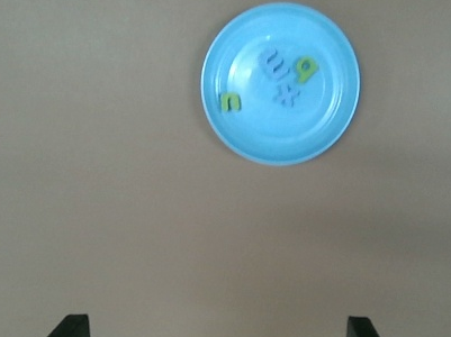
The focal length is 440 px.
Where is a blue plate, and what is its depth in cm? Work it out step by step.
Position in the image: (280, 71)
Endpoints: (281, 3), (281, 164)
Apparent size = 164 − 3 = 161 px
Physical size ≈ 20.1 cm
Distance from the camera = focal length × physical size / apparent size = 440 × 20.1 / 161 = 54.9 cm
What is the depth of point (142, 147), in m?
0.59
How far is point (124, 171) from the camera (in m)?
0.60
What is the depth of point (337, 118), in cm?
56.4
